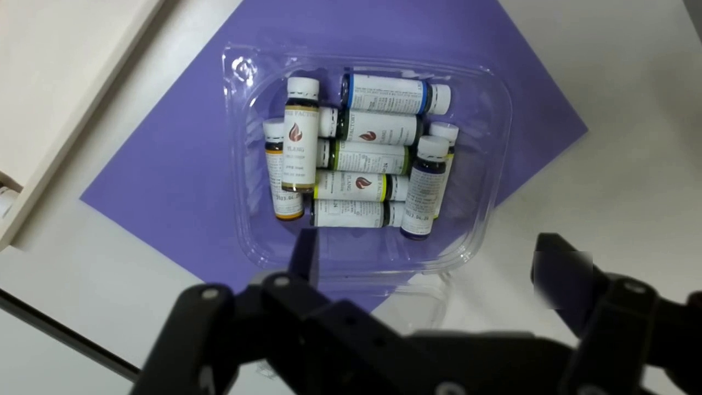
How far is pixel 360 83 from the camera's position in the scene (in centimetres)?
28.3

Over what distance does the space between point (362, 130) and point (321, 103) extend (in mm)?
40

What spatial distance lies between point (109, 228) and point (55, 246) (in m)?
0.05

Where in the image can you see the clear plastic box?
[496,170]

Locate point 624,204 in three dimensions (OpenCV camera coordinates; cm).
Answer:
(25.3, 0.5, 37.5)

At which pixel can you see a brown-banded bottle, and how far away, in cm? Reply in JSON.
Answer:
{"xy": [300, 142], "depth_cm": 27.4}

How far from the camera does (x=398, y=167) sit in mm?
306

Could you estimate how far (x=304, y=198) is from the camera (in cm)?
31.8

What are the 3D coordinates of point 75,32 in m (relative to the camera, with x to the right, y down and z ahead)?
(-0.186, -0.113, 0.270)

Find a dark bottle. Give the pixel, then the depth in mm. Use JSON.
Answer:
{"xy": [423, 188], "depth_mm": 294}

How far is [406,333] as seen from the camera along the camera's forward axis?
413 mm

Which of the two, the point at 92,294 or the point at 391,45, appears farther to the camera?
the point at 92,294

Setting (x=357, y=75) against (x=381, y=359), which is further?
(x=357, y=75)

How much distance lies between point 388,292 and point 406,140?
0.519ft

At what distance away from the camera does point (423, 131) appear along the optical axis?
1.018 feet

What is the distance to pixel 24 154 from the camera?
0.984ft

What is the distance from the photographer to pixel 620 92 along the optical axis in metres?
0.33

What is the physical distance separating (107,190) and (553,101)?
1.192ft

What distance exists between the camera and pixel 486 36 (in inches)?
11.76

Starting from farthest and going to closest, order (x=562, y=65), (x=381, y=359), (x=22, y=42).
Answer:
(x=562, y=65)
(x=22, y=42)
(x=381, y=359)
